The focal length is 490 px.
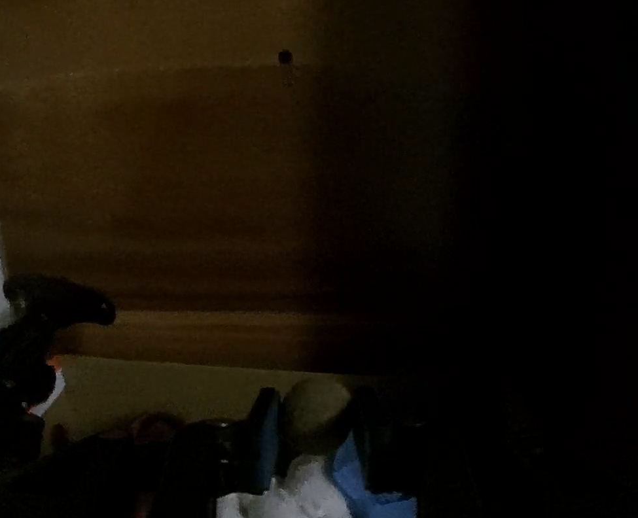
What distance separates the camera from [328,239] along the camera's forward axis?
24.7 centimetres

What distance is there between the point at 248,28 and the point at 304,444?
7.44 inches

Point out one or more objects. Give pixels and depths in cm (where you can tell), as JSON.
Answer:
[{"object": "blue cloth", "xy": [377, 502]}, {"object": "knob", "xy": [286, 57], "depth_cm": 22.5}, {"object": "small round olive-grey ball", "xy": [316, 410], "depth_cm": 12.1}, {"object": "brown wooden panel", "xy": [195, 155], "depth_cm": 23.4}]

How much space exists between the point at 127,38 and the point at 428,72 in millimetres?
150

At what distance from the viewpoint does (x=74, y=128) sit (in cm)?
22.8

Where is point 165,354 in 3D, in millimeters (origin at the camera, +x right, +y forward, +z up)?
(-87, 265, -53)

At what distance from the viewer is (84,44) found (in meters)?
0.21

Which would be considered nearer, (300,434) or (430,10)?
(300,434)

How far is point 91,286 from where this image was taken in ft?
0.83

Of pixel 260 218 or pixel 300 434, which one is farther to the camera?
pixel 260 218

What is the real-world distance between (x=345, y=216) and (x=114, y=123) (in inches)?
5.02

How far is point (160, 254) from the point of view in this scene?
0.25m

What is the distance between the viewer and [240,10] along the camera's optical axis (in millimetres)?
214

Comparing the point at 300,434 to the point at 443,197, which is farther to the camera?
the point at 443,197

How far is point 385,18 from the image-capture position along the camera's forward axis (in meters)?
0.22

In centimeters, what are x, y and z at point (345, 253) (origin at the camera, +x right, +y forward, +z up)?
(1.3, 24.9, 0.3)

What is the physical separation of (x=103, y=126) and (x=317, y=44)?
115 millimetres

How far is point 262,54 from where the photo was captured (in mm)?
221
